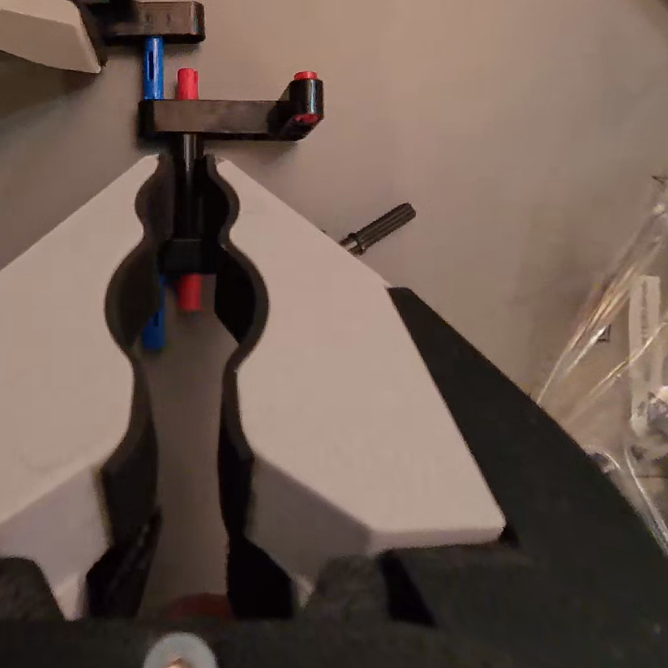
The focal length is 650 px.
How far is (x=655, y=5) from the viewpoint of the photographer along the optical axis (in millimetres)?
177

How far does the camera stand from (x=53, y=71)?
0.14m

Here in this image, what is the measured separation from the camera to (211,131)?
0.466 ft

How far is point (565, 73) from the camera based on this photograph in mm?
172

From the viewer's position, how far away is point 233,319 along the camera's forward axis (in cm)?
10.8

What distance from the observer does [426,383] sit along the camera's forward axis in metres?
0.09

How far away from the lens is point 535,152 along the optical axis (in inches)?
6.73

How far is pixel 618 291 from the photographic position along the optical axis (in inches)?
6.35
